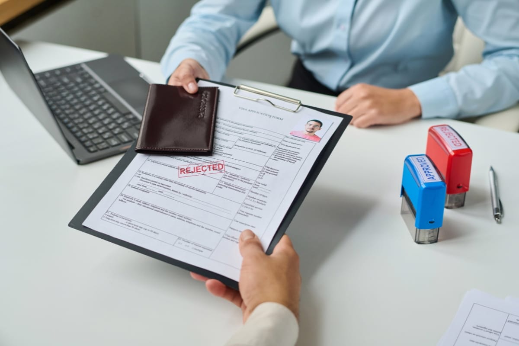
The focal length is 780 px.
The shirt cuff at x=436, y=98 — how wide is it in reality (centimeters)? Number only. 7.2
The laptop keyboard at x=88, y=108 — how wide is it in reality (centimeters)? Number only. 9.0
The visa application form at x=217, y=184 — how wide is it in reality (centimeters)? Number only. 23.7
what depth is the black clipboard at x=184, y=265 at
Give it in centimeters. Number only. 98.6
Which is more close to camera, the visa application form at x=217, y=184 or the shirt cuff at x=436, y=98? visa application form
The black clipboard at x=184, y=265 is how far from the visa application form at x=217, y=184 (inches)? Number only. 5.0
